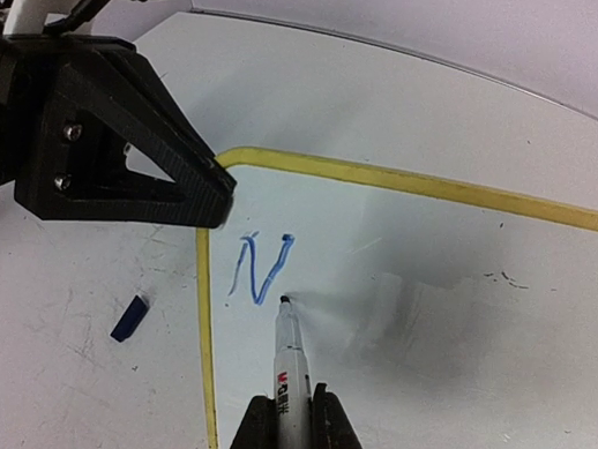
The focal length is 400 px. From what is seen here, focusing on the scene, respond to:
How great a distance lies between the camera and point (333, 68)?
1.638 ft

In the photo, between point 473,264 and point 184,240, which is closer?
point 473,264

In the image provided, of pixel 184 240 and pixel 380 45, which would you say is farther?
pixel 380 45

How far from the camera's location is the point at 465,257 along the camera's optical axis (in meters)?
0.118

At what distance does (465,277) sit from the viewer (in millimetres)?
120

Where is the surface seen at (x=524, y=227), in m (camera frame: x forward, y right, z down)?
(0.109, 0.069, 0.001)

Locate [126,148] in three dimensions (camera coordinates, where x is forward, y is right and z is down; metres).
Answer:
(0.166, -0.078, -0.034)

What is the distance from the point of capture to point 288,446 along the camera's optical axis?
0.071m

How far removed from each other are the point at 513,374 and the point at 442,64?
1.707 feet

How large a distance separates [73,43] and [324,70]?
16.30 inches

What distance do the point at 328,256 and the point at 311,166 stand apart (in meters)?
0.031

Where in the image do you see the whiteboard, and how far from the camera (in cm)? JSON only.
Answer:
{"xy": [485, 316], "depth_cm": 12.2}

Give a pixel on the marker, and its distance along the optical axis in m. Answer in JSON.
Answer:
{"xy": [290, 363], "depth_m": 0.106}

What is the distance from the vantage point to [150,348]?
295 millimetres

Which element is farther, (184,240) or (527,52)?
(527,52)

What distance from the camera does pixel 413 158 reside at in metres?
0.390

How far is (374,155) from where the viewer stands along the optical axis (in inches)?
15.64

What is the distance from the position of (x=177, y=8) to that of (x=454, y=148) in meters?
0.630

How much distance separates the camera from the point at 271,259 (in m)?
0.142
